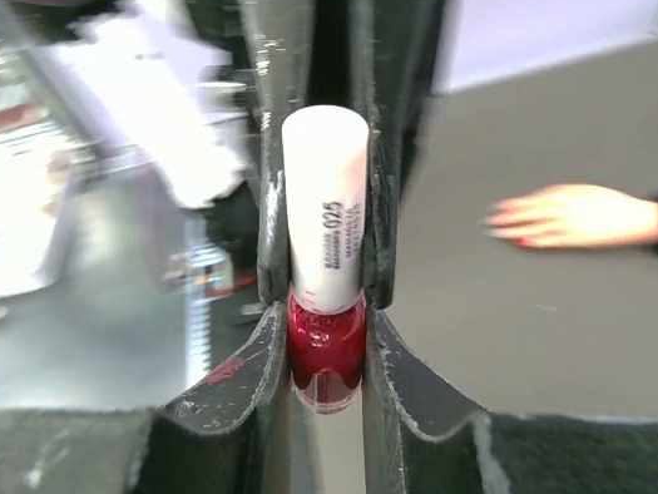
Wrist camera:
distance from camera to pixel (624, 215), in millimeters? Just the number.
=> 552
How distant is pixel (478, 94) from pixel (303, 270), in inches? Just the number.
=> 30
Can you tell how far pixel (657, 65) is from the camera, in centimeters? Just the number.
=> 74
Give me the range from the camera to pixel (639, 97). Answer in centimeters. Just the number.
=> 71
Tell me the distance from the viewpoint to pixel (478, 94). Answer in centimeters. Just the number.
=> 78
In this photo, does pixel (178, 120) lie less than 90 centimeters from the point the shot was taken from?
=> Yes
